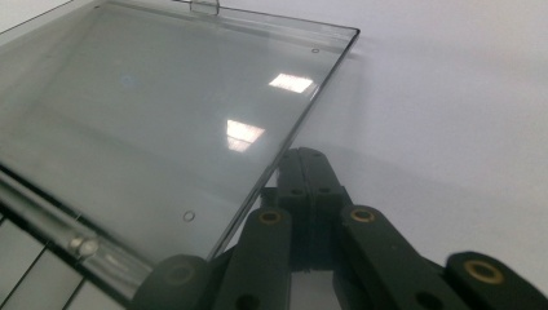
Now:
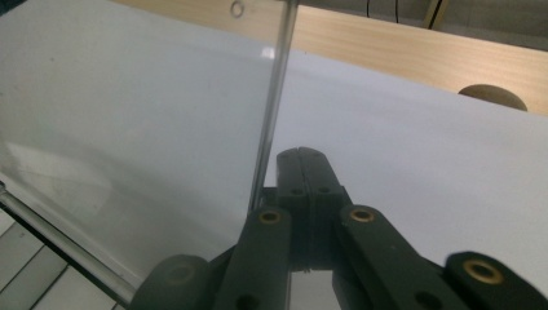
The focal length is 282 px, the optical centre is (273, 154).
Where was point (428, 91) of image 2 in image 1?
out of view
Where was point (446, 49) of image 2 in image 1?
out of view
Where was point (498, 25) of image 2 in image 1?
out of view
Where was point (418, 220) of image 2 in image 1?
[469, 114]
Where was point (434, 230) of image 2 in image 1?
[495, 125]
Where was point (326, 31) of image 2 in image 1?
out of view
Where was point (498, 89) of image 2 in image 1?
out of view
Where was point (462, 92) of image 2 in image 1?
out of view
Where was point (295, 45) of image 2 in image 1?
out of view
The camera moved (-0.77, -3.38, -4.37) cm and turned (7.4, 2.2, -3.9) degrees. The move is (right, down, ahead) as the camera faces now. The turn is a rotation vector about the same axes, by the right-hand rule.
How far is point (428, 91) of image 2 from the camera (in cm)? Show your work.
Same point in image 1: out of view, so can't triangulate
Depth ≈ 21.0 cm
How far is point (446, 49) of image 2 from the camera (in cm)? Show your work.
Same point in image 1: out of view, so can't triangulate
Depth ≈ 26.3 cm
